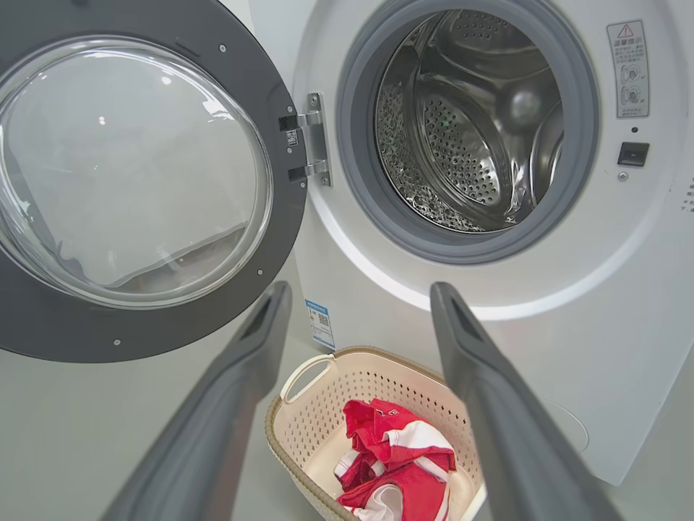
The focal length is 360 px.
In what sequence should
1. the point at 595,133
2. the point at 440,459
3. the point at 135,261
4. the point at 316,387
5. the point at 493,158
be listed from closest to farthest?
the point at 595,133, the point at 135,261, the point at 440,459, the point at 316,387, the point at 493,158

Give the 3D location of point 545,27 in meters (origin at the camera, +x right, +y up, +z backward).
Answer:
(0.169, 0.199, -0.296)

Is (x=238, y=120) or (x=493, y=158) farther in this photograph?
(x=493, y=158)

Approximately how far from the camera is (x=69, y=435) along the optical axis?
619mm

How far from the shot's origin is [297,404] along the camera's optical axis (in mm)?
497

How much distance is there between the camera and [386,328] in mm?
580

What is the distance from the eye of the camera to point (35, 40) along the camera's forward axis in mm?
284

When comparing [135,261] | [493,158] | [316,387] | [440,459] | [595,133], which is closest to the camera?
[595,133]

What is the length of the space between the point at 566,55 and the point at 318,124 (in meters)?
0.30

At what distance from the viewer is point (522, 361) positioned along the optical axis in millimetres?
445

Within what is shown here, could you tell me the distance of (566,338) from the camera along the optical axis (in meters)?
0.40

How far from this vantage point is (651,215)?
0.30 metres

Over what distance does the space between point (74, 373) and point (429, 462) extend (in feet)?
2.50

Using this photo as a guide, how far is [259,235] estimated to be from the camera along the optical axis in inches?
16.12

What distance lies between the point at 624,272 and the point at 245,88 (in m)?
0.44

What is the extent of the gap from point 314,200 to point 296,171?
0.243 feet

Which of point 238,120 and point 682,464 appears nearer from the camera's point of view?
point 238,120

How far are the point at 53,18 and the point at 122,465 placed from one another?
611 millimetres

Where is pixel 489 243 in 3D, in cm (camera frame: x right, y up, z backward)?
(16.7, 2.0, -41.9)

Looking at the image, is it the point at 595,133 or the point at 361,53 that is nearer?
the point at 595,133

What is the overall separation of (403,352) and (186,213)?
38.4 cm

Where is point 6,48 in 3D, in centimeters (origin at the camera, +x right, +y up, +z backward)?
(-28.0, 17.4, -27.5)

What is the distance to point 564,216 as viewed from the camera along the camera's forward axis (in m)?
0.36
